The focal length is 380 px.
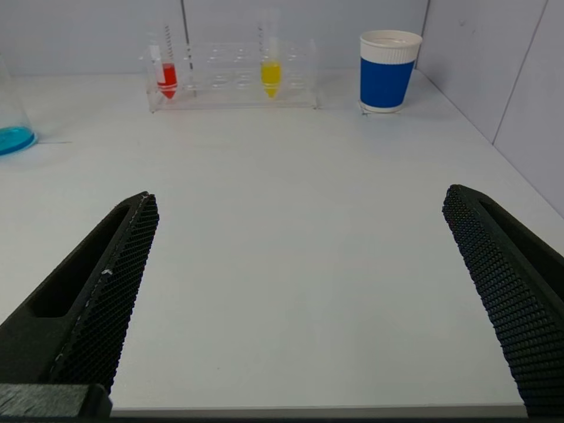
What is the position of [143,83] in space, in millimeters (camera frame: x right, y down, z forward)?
(-234, -216, 638)

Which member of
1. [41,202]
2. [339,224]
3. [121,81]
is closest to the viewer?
[339,224]

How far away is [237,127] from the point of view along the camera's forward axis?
499mm

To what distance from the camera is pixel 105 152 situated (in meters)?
0.45

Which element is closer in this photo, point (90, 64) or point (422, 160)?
point (422, 160)

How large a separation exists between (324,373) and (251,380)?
44 millimetres

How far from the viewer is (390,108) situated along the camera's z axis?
523 millimetres

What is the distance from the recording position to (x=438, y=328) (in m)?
0.26

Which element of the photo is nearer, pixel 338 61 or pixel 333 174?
pixel 333 174

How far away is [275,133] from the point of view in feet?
1.58

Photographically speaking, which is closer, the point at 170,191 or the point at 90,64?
the point at 170,191

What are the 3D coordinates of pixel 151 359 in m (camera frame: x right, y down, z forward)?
(-0.082, 0.093, 0.236)

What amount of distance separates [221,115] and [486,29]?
34.7 cm

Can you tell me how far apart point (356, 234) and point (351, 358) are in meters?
0.12

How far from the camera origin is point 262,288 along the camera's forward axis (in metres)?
0.28

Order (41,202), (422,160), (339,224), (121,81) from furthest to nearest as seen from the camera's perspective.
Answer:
(121,81) > (422,160) > (41,202) > (339,224)

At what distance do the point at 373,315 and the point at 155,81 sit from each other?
0.44 metres

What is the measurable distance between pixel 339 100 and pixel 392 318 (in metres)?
0.39

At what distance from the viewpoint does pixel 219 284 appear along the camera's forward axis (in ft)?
0.94

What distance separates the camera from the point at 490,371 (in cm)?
23.1

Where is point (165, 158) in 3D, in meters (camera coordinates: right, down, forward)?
(-0.133, -0.060, 0.436)

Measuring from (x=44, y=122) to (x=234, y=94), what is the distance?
0.27m

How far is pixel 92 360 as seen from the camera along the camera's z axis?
7.7 centimetres
